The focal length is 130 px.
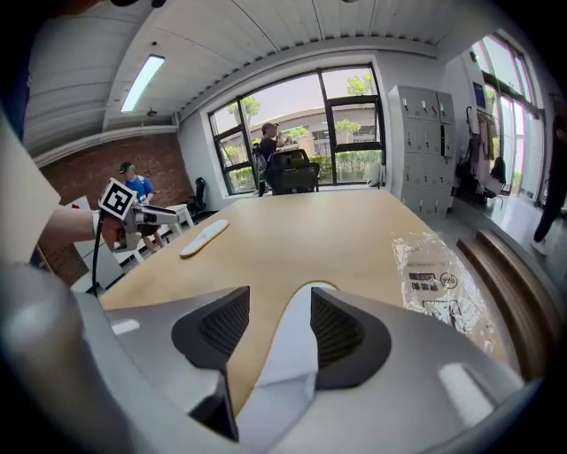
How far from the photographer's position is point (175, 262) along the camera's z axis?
0.36 m

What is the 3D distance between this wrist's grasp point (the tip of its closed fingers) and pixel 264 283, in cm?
16.7

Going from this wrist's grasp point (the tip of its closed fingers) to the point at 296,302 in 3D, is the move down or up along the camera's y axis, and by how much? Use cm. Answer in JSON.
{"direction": "down", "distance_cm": 7.0}

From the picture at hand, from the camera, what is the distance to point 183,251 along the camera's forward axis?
39.6 cm

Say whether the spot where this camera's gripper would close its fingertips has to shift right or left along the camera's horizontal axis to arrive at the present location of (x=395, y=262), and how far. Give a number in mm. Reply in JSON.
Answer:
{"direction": "right", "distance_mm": 237}

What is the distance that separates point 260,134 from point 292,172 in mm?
1933

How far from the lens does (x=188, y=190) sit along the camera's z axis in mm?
3107

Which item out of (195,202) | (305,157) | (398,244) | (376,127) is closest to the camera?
(398,244)

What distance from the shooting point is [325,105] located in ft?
5.75

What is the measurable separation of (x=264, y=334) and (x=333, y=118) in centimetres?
272.5

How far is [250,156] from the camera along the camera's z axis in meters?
2.57

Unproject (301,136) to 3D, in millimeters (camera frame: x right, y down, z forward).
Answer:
(334, -1599, 2221)

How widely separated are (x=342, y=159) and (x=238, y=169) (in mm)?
2251

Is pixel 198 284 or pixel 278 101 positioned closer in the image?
pixel 198 284

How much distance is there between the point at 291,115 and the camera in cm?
208.6

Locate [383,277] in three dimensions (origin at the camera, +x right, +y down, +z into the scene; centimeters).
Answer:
(18.4, 10.4, 20.2)

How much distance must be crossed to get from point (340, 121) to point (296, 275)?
2.61 meters

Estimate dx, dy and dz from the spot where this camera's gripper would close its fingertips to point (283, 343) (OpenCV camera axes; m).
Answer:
(0.007, 0.098, 0.024)

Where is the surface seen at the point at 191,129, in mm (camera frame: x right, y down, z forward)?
(-2188, -2207, 2402)

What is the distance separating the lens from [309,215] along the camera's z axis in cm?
52.3

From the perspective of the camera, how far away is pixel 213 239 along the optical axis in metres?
0.47

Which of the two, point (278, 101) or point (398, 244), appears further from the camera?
point (278, 101)

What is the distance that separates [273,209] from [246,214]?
0.456ft

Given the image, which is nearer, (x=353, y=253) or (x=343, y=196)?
(x=353, y=253)

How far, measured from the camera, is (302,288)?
0.21 meters

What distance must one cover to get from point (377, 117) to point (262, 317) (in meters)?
2.82

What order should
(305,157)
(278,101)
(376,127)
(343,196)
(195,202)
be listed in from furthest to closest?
(195,202), (278,101), (376,127), (305,157), (343,196)
